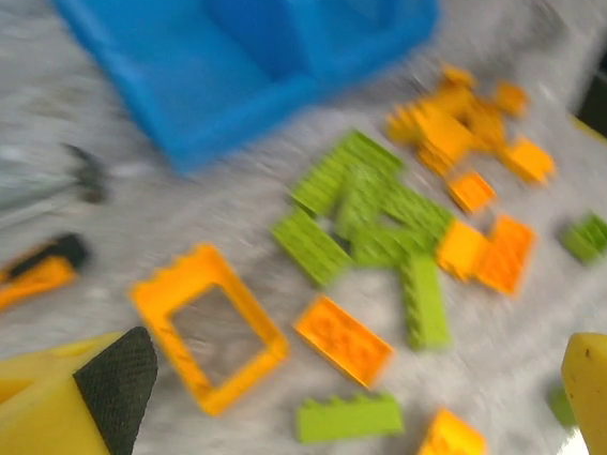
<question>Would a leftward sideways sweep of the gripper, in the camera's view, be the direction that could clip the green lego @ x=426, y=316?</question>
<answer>no</answer>
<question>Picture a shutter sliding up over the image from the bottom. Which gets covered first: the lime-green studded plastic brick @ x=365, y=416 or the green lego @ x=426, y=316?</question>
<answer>the lime-green studded plastic brick</answer>
